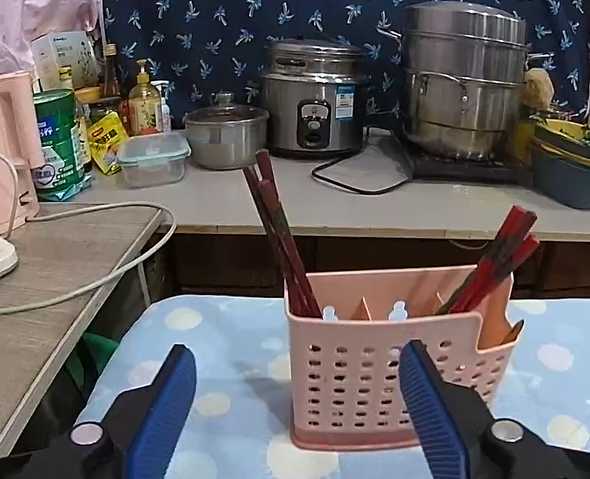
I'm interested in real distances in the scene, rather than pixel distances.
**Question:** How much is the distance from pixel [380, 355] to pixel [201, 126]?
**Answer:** My estimate is 69.4 cm.

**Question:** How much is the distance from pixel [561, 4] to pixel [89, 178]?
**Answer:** My estimate is 132.1 cm.

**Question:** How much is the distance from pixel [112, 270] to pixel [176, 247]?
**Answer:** My estimate is 32.3 cm.

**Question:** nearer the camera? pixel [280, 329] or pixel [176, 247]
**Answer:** That would be pixel [280, 329].

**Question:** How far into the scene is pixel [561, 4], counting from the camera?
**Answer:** Maybe 90.6 cm.

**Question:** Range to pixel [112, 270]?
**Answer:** 48.8 cm.

